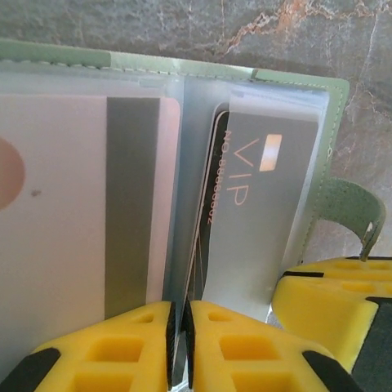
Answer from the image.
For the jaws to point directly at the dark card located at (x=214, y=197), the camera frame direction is up.
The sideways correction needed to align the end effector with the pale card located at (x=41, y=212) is 1 inch left.
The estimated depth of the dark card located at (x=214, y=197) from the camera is 4 inches.
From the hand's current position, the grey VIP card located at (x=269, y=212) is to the right.
